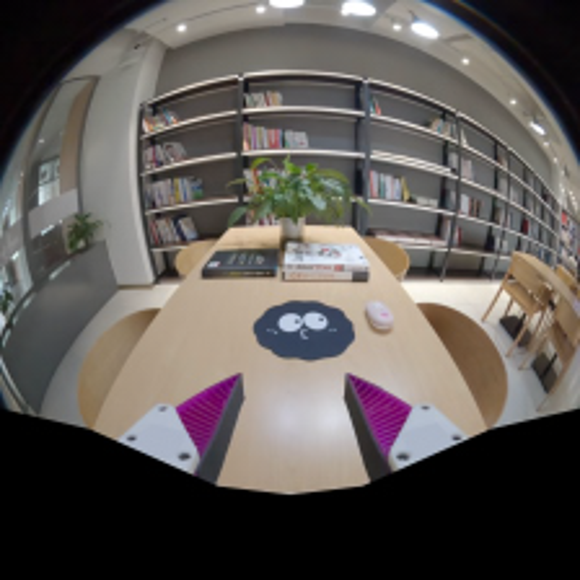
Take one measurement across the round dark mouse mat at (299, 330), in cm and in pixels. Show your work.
True span ≈ 21.6 cm
Edge pixels: (255, 330), (353, 330)
Span in the image = 353 − 255 = 98 px
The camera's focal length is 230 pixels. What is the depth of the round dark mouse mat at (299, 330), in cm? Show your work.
Depth = focal length × true span / span in the image = 230 × 21.6 / 98 = 50.7 cm
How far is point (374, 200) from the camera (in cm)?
188.4
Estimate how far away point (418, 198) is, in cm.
190.7
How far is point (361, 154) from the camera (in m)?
1.655
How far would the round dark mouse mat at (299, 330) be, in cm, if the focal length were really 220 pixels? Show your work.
Depth = focal length × true span / span in the image = 220 × 21.6 / 98 = 48.5 cm
